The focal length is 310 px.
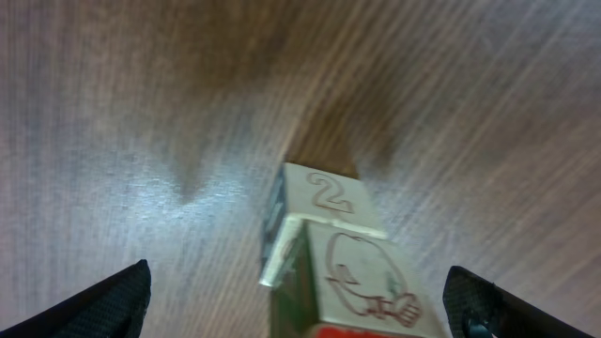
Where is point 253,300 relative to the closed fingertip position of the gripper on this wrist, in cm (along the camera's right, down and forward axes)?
(-2.1, 2.8, 4.9)

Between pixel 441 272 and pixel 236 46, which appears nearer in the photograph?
pixel 236 46

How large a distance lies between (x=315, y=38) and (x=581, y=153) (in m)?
0.111

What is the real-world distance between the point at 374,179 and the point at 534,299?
12.4cm

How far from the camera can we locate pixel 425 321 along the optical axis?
64mm

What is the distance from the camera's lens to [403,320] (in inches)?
2.45

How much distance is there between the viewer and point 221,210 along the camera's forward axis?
11.7 cm

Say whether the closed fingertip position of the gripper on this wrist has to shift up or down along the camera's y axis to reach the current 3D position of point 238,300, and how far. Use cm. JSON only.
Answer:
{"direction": "down", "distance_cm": 2.8}

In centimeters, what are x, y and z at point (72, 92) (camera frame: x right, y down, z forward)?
(-6.8, -2.3, 9.2)

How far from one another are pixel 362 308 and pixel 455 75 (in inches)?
3.06

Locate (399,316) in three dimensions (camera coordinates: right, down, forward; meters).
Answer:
(0.021, 0.031, 0.063)

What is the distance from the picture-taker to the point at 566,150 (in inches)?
4.46

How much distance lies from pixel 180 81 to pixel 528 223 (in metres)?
0.150

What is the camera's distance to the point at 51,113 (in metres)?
0.094

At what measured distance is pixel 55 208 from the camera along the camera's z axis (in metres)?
0.112

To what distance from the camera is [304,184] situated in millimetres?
97

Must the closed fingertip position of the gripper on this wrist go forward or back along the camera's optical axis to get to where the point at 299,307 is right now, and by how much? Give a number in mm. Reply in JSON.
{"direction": "back", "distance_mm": 29}

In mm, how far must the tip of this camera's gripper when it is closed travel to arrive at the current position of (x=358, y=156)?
47

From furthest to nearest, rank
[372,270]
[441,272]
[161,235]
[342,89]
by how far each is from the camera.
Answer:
1. [441,272]
2. [161,235]
3. [342,89]
4. [372,270]

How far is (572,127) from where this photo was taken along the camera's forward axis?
109mm

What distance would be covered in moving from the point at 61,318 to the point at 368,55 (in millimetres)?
100

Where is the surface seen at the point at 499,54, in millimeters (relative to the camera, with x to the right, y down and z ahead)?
(63, -35, 94)

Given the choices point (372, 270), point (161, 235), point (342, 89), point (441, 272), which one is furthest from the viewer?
point (441, 272)

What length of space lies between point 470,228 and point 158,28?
13.8 cm

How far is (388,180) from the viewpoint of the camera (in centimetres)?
11.5

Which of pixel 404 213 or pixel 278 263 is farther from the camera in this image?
pixel 404 213

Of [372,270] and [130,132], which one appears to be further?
[130,132]
